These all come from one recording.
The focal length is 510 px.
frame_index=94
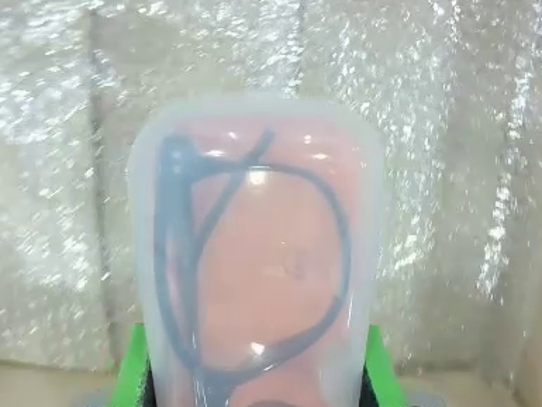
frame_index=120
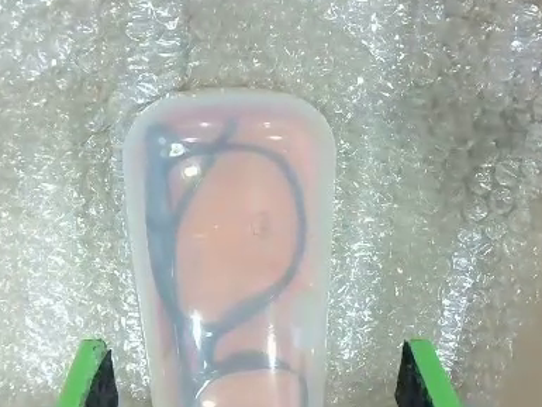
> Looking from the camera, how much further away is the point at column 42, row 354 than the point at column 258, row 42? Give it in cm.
2.8
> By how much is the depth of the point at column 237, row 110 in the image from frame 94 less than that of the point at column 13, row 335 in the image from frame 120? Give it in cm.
6.1
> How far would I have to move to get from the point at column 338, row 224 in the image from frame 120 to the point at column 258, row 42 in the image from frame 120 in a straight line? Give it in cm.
6.5
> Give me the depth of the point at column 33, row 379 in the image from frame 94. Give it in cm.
25.1
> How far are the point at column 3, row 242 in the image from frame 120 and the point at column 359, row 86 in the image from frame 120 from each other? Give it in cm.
13.2
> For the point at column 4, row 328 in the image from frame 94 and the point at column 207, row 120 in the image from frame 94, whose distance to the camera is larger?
point at column 4, row 328 in the image from frame 94
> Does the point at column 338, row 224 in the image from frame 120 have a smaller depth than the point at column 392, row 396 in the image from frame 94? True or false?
false
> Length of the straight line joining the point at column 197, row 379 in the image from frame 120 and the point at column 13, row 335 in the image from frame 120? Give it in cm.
7.5
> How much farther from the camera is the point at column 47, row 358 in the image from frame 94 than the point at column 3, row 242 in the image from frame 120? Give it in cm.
9.9
